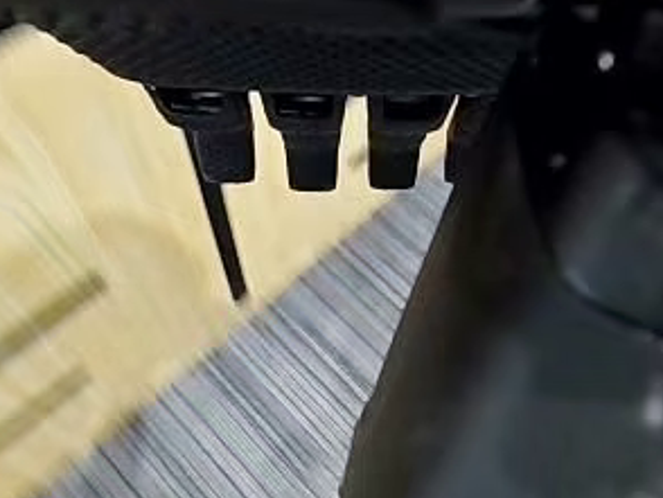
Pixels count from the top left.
Question: Check whether the distance from the camera to the point at (454, 28) is below 3 cm.
Answer: no

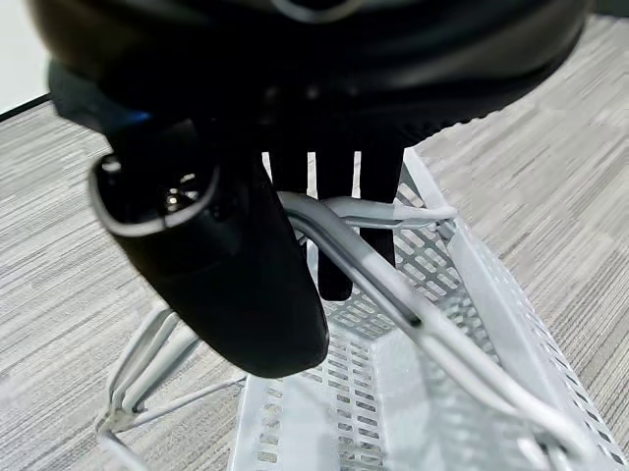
Question: Check whether the distance from the camera to the point at (440, 444) is below 70 cm.
Answer: yes

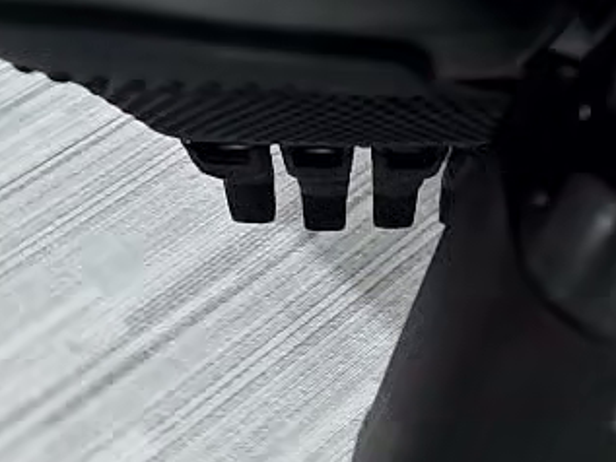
Question: Check whether the distance from the camera to the point at (442, 354) is below 3 cm.
Answer: no

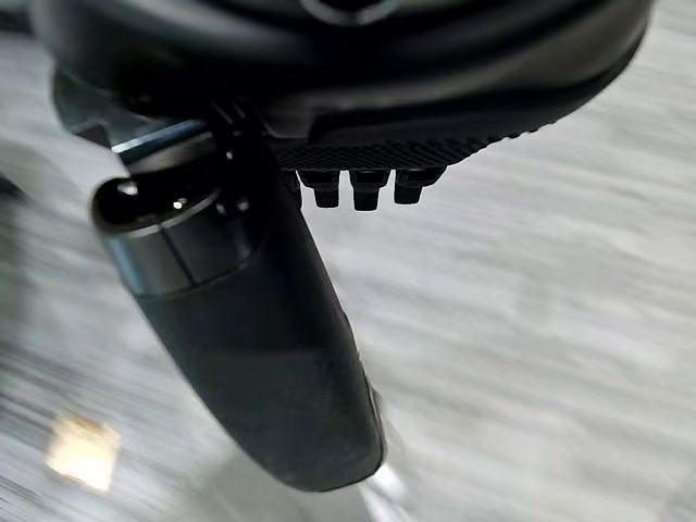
Question: Check whether the distance from the camera to the point at (181, 439) is below 30 cm.
Answer: no

